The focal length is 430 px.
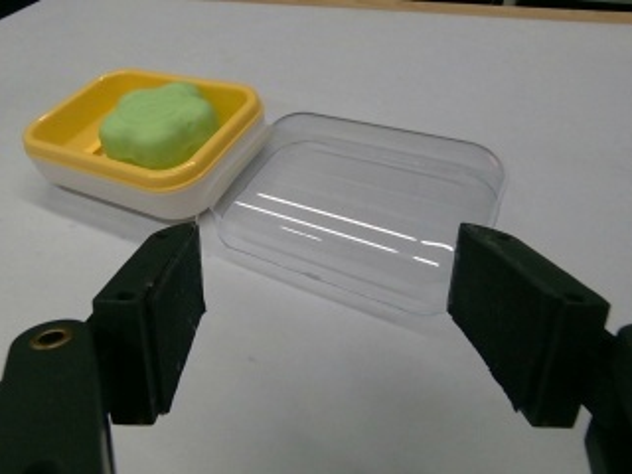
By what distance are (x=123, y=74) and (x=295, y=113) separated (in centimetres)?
12.1

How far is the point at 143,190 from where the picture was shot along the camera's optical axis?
0.208 metres

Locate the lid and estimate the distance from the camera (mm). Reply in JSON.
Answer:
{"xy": [366, 212], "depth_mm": 225}

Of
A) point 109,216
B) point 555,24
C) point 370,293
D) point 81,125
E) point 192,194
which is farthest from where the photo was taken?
point 555,24

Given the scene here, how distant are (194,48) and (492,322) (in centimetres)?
38.4

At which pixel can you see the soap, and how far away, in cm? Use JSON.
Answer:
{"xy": [158, 123], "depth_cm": 21.8}

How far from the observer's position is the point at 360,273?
0.198m

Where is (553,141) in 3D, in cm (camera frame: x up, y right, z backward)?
(5.4, 13.4, -25.1)

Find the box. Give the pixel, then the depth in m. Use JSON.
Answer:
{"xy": [129, 182], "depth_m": 0.210}

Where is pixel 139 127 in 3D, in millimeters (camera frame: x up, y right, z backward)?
(57, -92, -217)

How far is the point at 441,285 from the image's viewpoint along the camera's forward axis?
19.1 cm

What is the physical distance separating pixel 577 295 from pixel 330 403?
10.9 cm

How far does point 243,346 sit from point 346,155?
13.3 cm

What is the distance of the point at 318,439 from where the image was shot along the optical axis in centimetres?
15.1

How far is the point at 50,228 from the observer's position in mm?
238

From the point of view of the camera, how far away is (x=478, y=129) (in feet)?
0.867

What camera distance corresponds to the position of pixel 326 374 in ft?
0.549

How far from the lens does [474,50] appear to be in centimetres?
33.3

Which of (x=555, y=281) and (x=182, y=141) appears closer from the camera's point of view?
(x=555, y=281)

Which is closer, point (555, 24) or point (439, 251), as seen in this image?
point (439, 251)
